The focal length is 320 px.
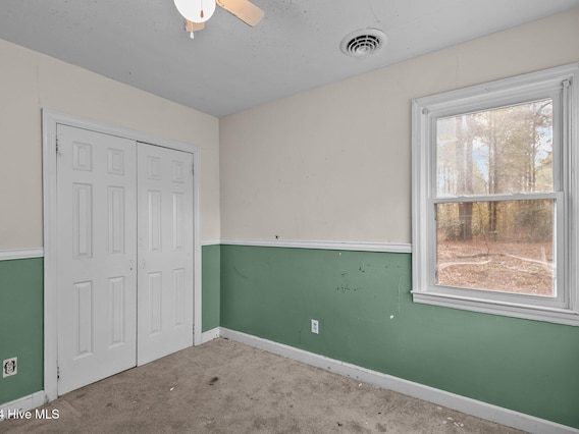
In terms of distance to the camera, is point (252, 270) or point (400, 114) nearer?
point (400, 114)

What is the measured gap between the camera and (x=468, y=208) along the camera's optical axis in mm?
2146

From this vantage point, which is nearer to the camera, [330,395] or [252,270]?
[330,395]

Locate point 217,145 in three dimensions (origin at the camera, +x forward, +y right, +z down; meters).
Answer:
(3.55, -0.80, -0.80)

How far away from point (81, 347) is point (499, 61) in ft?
11.7

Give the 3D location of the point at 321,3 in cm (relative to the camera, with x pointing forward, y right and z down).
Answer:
(173, 17, -116)

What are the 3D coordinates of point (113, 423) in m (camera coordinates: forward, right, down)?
(2.04, -1.12, 1.32)

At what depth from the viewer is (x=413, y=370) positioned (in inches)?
90.5

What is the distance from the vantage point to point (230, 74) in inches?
99.8

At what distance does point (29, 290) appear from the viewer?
7.24 feet

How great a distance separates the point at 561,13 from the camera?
5.90 feet

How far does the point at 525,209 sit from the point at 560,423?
4.09ft

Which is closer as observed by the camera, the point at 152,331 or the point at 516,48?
the point at 516,48

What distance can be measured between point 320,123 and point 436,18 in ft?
3.75

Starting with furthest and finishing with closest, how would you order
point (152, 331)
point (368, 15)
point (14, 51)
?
point (152, 331) → point (14, 51) → point (368, 15)

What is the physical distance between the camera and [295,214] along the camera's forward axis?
296 centimetres

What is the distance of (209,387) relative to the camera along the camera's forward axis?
2459 millimetres

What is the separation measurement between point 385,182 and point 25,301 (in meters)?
2.68

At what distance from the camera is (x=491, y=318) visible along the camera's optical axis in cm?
202

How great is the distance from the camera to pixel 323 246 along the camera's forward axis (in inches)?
108

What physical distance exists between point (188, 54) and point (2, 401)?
8.53 feet

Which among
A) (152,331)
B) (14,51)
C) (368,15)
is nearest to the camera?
(368,15)

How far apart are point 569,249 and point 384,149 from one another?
1278 mm
